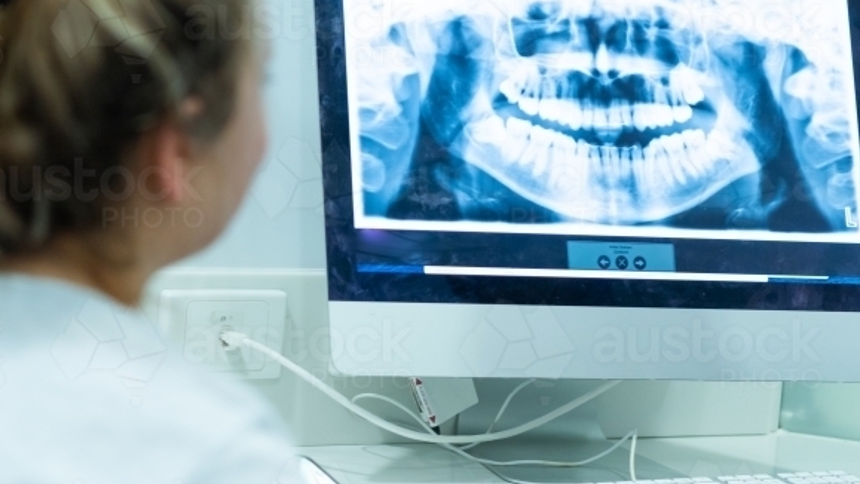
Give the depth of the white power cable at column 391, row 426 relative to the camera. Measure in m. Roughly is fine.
2.0 m
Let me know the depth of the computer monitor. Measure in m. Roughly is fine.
2.0 m
